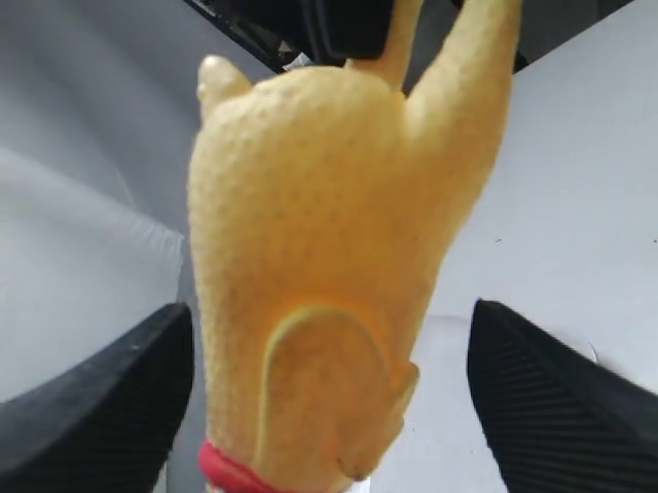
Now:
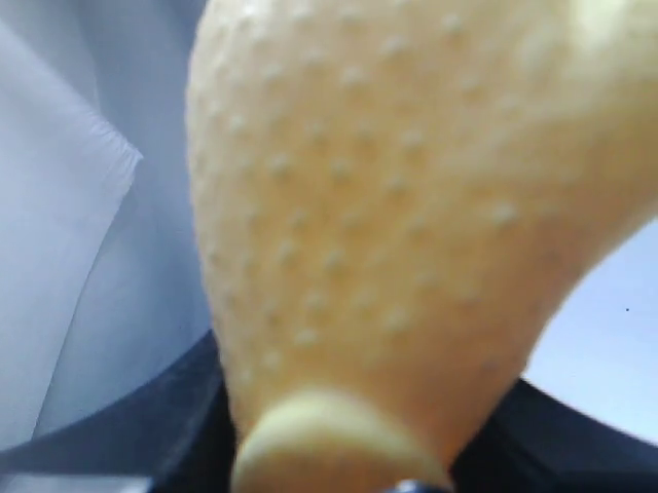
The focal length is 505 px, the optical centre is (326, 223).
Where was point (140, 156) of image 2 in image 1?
[182, 236]
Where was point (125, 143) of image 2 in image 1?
[166, 229]
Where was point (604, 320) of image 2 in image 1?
[631, 260]
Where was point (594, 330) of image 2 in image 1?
[625, 272]
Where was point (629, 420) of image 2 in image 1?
out of view
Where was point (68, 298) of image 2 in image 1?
hidden
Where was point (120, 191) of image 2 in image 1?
[174, 272]
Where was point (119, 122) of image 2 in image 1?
[156, 213]
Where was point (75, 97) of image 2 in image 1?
[113, 204]
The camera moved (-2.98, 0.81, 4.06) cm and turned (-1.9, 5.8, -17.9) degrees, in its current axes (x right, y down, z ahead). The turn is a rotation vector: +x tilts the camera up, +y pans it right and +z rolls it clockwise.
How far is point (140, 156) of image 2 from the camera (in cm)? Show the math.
In image 1: (182, 236)
Lens distortion: small
Corrected for the turn = (182, 236) rotated by (1.9, -5.8, 17.9) degrees = (131, 165)
Disparity in x = 131 - 140 = -9 px, too small to triangulate
Depth by eye ≈ 74.4 cm
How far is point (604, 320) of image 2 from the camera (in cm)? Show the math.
In image 1: (631, 260)
Lens distortion: small
Corrected for the turn = (631, 260) rotated by (1.9, -5.8, 17.9) degrees = (543, 321)
Disparity in x = 543 - 604 = -61 px
Pixels from centre = 543 - 326 = 217 px
Depth = (focal length × move right - pixels from centre × move ahead) / disparity = (505 × (-2.98) - 217 × 4.06) / (-61) = (-1504.9 - 881.02) / (-61) = -2385.92 / (-61) = 39.1 cm
